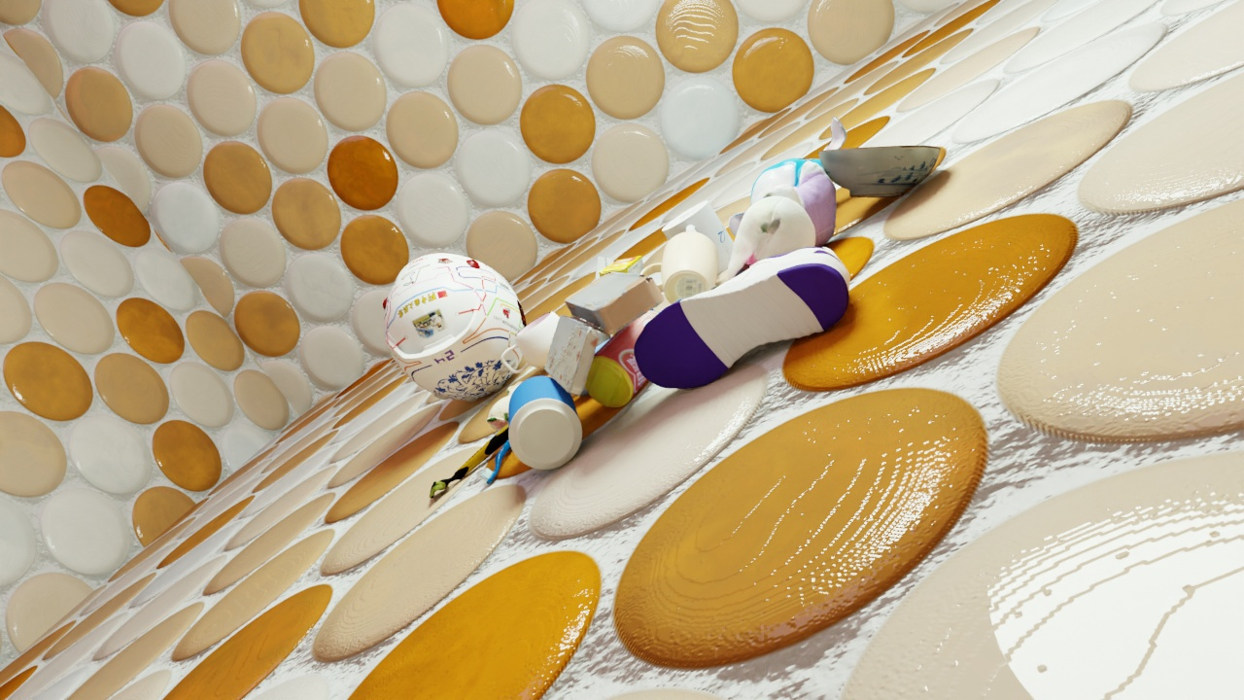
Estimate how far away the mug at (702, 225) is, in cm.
135.3
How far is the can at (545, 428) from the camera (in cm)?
101.5
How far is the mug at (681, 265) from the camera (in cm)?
125.5
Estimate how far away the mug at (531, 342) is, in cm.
146.4
